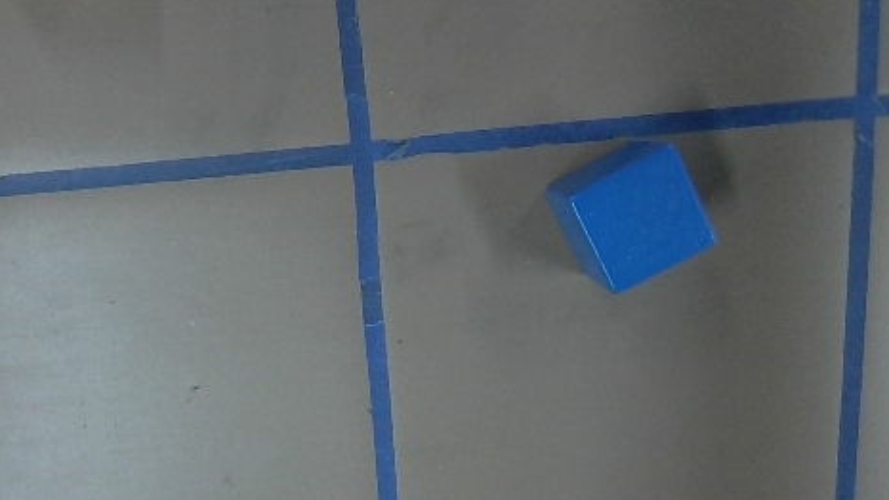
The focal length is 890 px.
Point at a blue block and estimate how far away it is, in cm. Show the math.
Pixel: (630, 214)
Edge pixels: (570, 245), (691, 185)
Size in the image = √((691 − 570)² + (245 − 185)²) = 135 px
True size ≈ 5.8 cm
Distance from the camera = focal length × true size / size in the image = 890 × 5.8 / 135 = 38.2 cm
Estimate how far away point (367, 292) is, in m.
0.435
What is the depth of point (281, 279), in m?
0.434
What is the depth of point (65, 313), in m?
0.439
